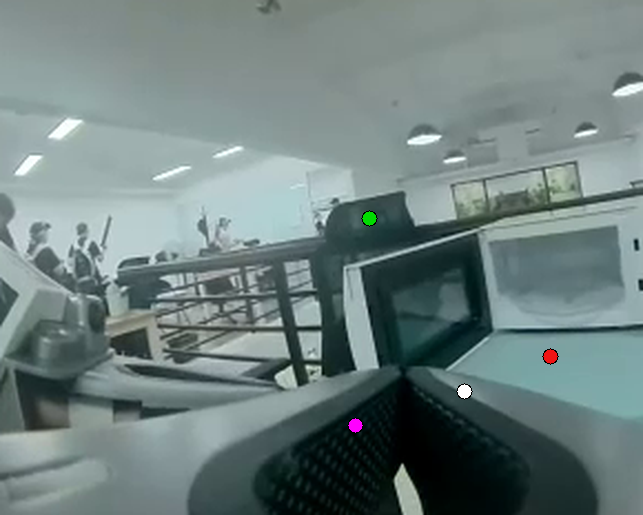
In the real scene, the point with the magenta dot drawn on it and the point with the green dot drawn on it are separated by 1097 mm, point to point.
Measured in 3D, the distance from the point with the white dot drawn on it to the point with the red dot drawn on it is 601 mm.
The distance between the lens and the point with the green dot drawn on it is 1143 mm.
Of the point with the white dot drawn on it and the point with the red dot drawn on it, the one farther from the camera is the point with the red dot drawn on it.
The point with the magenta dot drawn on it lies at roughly 70 mm from the camera.
